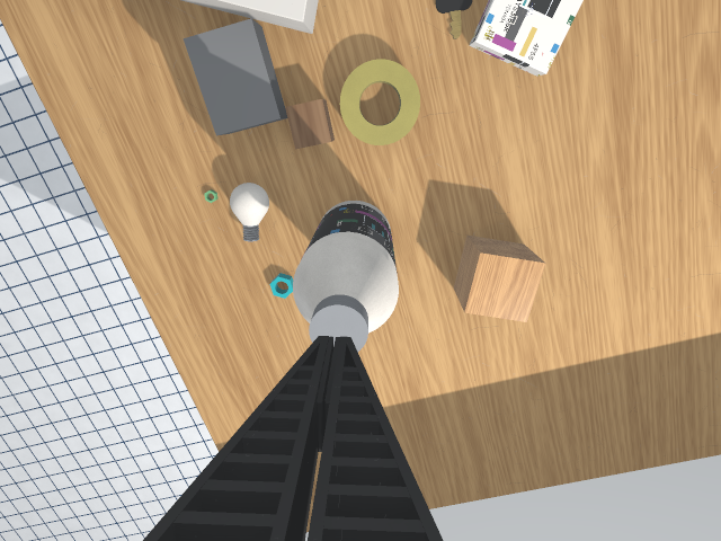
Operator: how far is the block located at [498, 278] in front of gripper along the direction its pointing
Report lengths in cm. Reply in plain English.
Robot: 18.5 centimeters forward.
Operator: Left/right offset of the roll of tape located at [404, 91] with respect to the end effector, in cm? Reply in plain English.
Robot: 3.7 centimeters to the right, roughly.
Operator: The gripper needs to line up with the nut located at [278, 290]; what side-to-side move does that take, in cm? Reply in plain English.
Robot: Should be 7.3 centimeters to the left.
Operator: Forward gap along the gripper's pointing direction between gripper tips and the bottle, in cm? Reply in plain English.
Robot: About 9.1 centimeters along the axis.
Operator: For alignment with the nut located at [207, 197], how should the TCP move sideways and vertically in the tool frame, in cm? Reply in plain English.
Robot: Jog 13.0 centimeters to the left and 1.2 centimeters up.
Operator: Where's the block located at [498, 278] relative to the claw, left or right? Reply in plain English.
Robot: Right for the block located at [498, 278].
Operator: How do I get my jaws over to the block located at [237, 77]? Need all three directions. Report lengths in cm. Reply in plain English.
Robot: Head 8.7 centimeters to the left, 10.6 centimeters up and 20.9 centimeters forward.
